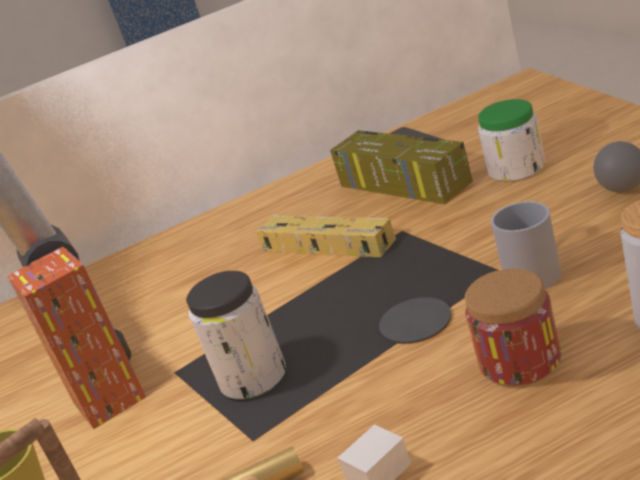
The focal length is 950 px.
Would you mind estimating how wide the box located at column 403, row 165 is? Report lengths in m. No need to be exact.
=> Approx. 0.1 m.
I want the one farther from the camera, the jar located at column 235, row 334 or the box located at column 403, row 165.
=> The box.
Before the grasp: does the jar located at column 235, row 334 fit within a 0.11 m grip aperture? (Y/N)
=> Y.
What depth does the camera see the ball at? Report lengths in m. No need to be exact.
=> Approx. 1.2 m.
